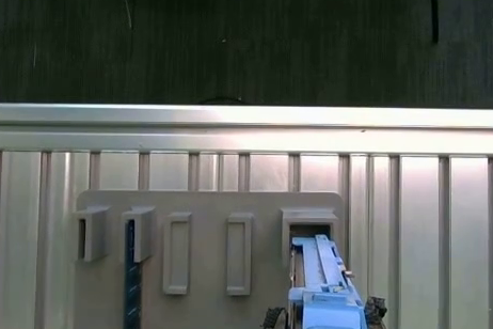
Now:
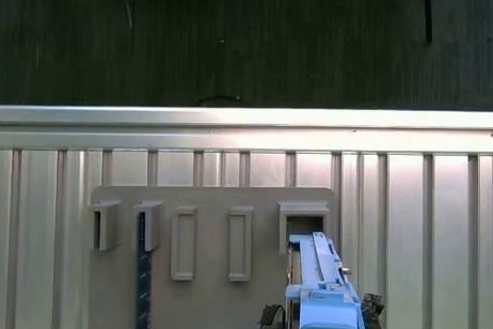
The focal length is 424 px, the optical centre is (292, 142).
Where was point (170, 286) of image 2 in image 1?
[162, 301]
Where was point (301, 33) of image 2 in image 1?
[304, 32]
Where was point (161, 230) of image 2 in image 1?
[153, 238]
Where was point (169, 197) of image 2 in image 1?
[161, 202]
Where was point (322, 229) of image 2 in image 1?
[328, 235]
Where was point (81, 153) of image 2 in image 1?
[67, 155]
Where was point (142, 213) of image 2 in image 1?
[131, 220]
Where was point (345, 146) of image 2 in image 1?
[353, 148]
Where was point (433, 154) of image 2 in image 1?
[449, 156]
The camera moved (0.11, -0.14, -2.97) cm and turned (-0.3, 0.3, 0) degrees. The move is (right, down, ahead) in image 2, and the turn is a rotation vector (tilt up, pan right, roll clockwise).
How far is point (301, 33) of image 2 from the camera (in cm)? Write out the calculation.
Same point in image 1: (304, 32)
Lens distortion: small
Without the rotation = (304, 32) rotated by (0.3, -0.3, 0) degrees = (302, 30)
Shift in y = 30 - 33 = -3 px, too small to triangulate
Depth ≈ 114.7 cm
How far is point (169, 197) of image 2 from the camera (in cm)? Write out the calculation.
Same point in image 1: (161, 202)
Lens distortion: small
Without the rotation = (161, 202) rotated by (0.3, -0.3, 0) degrees = (159, 200)
Shift in x = 159 - 169 = -10 px
Pixels from centre = 159 - 292 = -133 px
Depth = (focal length * move right - pixels from centre * move ahead) / shift = (424 * 0.11 - (-133) * (-2.97)) / (-10) = (46.64 - 395.01) / (-10) = -348.37 / (-10) = 34.8 cm
